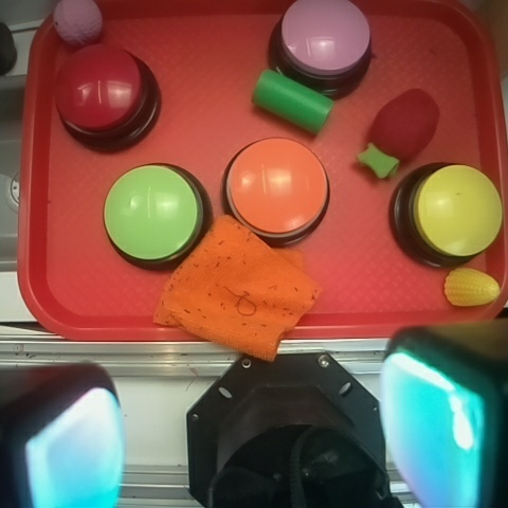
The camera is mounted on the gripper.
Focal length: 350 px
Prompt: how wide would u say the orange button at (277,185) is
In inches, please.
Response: 3.2 in

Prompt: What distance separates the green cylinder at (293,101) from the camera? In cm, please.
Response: 27.3 cm

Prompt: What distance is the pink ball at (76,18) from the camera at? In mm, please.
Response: 277 mm

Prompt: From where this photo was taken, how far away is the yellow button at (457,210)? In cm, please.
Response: 26.3 cm

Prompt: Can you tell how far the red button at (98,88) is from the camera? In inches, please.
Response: 10.6 in

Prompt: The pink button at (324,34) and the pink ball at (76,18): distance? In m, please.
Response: 0.208 m

